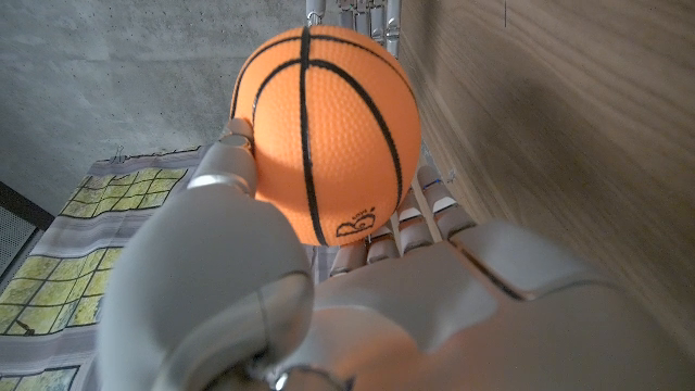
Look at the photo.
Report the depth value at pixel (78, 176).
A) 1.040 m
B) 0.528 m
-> A) 1.040 m
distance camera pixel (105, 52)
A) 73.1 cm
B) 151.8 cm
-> A) 73.1 cm
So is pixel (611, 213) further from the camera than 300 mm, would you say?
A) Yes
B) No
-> B) No
